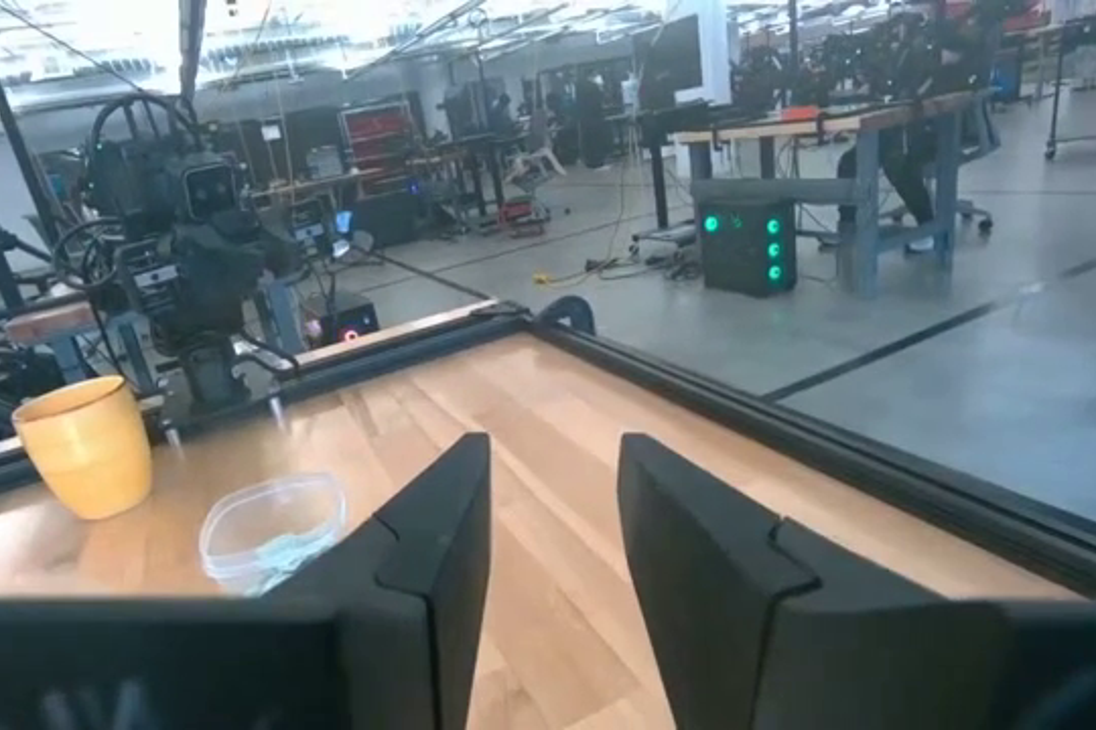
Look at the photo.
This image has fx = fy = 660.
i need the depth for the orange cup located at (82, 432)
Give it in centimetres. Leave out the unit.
51.9
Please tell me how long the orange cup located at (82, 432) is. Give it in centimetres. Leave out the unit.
11.9
